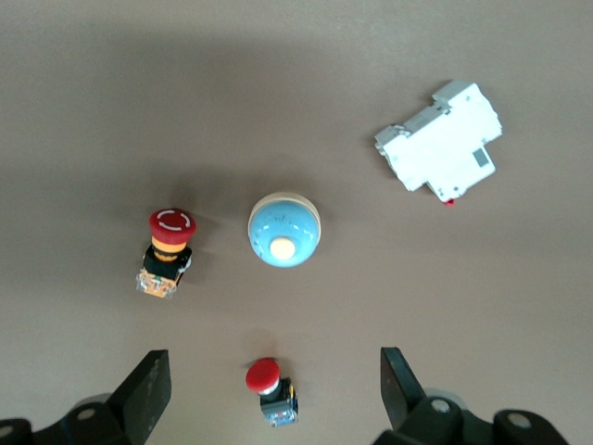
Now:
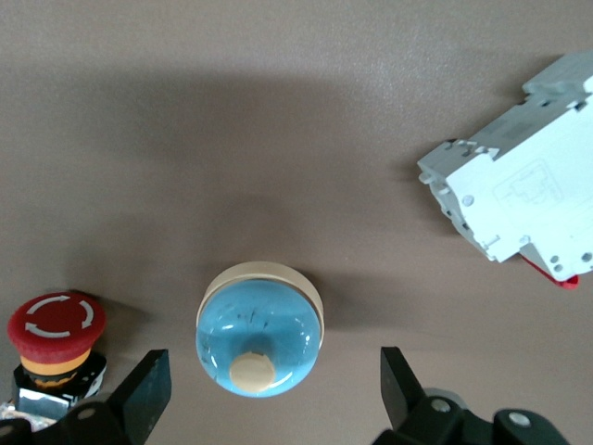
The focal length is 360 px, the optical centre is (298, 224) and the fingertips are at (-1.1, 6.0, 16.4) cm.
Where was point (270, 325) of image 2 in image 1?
[292, 223]
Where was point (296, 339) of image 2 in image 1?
[306, 232]
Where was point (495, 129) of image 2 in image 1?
[415, 119]
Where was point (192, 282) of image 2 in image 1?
[244, 205]
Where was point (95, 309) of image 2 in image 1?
[189, 218]
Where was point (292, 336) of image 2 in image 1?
[304, 230]
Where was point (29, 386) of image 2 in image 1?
[155, 259]
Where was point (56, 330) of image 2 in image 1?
[173, 226]
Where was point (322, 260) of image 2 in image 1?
[320, 191]
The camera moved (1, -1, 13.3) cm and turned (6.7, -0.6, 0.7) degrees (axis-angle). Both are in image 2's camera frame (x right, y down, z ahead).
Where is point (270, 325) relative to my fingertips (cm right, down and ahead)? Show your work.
Same point in image 1: (292, 223)
Lens distortion: small
With the camera's turn undone = (292, 223) rotated by (-6.7, 0.6, -0.7) degrees = (296, 265)
Parallax in y = 265 − 325 = -60 px
Pixels from centre = 265 − 224 = 41 px
Depth = (focal length × move down − pixels from centre × move ahead) / parallax = (360 × (-1) − 41 × 13.3) / (-60) = (-360 − 545.3) / (-60) = -905.3 / (-60) = 15.1 cm
Right of the camera = (x − centre x) × depth / focal length = (270 − 298) × 15.1 / 360 = -1.2 cm
Down from the camera = (y − centre y) × depth / focal length = (325 − 224) × 15.1 / 360 = 4.2 cm
Offset = (right, down, depth) − fingertips = (-1.2, 4.2, 15.1) − (-1.1, 6.0, 16.4) = (-0.1, -1.8, -1.3) cm
Between the fingers? no
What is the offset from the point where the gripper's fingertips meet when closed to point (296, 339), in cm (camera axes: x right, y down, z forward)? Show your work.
Same point in image 1: (306, 232)
Lens distortion: small
With the camera's turn undone = (306, 232) rotated by (-6.7, 0.6, -0.7) degrees = (310, 274)
Parallax in y = 274 − 339 = -65 px
Pixels from centre = 274 − 224 = 50 px
Depth = (focal length × move down − pixels from centre × move ahead) / parallax = (360 × (-1) − 50 × 13.3) / (-65) = (-360 − 665) / (-65) = -1025 / (-65) = 15.8 cm
Right of the camera = (x − centre x) × depth / focal length = (296 − 298) × 15.8 / 360 = -0.1 cm
Down from the camera = (y − centre y) × depth / focal length = (339 − 224) × 15.8 / 360 = 5.0 cm
Offset = (right, down, depth) − fingertips = (-0.1, 5.0, 15.8) − (-1.1, 6.0, 16.4) = (1.0, -1.0, -0.6) cm
Between the fingers? yes
